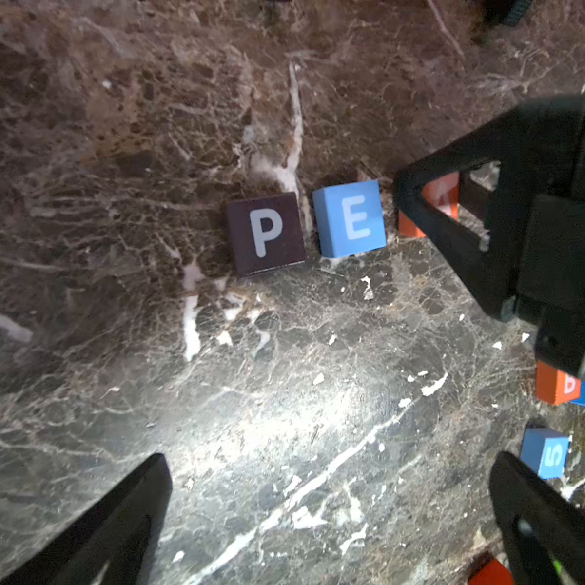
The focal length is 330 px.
Input: Sideways adjustment for the orange block at <556, 386> (millimetres)? A rough figure will do.
Output: right 163
Input: How far does the arm still need to advance before the fingertips are even with the orange block at <556, 386> (millimetres)? A rough figure will do. Just the number.
Output: 116
